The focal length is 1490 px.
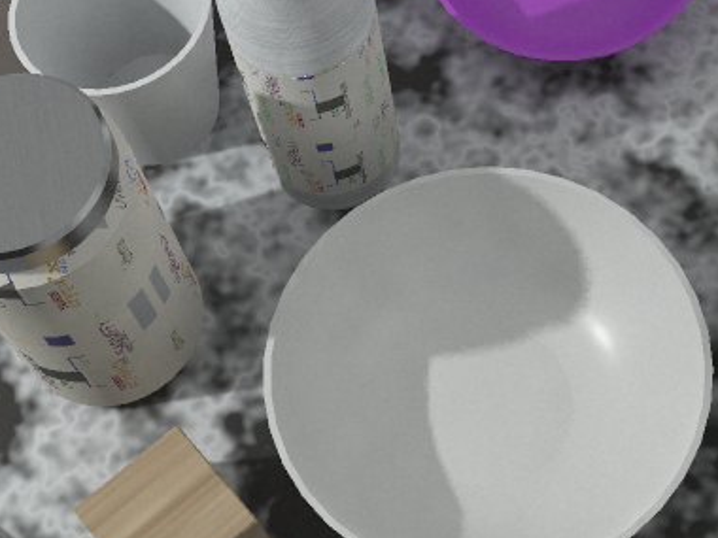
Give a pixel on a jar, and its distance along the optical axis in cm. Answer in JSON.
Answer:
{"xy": [55, 236], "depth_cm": 53.0}

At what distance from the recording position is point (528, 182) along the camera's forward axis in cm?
63.4

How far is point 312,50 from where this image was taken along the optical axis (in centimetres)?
57.5

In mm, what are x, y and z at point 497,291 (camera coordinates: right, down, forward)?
(61, 10, 660)

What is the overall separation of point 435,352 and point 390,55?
0.16 meters

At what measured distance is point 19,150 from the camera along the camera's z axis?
1.793ft

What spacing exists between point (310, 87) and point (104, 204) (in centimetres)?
10.4

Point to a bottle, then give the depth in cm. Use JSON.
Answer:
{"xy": [307, 40], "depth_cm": 57.1}

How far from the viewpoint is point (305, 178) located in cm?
67.1

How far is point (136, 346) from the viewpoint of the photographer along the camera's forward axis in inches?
24.37

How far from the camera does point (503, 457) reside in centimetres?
63.2

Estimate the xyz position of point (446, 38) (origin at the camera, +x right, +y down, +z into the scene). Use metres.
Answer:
(0.043, -0.112, 0.728)

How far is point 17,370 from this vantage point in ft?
2.23

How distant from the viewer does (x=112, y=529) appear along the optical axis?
0.59m

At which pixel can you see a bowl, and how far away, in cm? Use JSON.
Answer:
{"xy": [488, 376], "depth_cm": 64.8}
